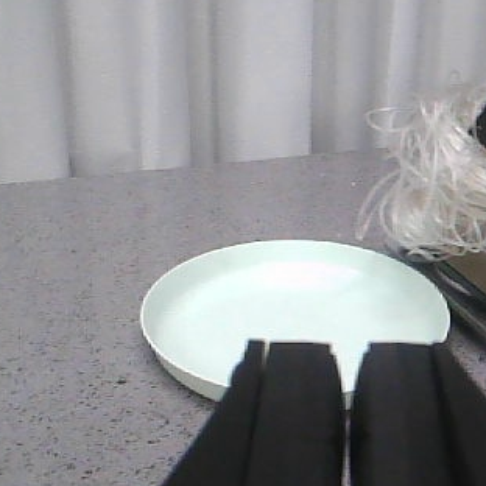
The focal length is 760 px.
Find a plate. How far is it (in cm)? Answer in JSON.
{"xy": [345, 298], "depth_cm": 50.8}
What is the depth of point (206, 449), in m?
0.085
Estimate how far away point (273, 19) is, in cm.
75.0
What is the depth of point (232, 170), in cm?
74.9
